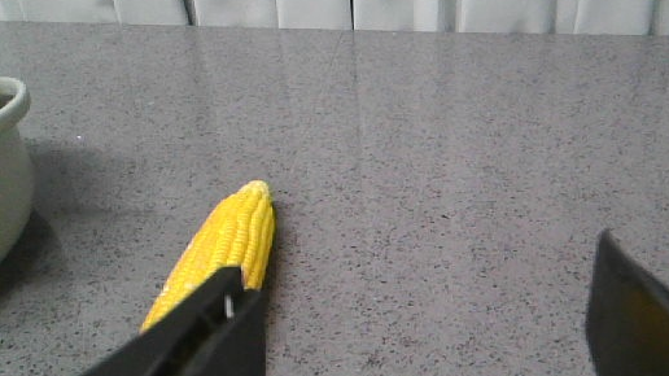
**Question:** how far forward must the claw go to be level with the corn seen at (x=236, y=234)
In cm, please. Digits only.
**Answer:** 23.4

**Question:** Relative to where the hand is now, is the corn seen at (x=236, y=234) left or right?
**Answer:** left

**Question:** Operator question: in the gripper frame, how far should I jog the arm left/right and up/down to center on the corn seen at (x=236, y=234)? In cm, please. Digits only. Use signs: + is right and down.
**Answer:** (-10.7, 11.8)

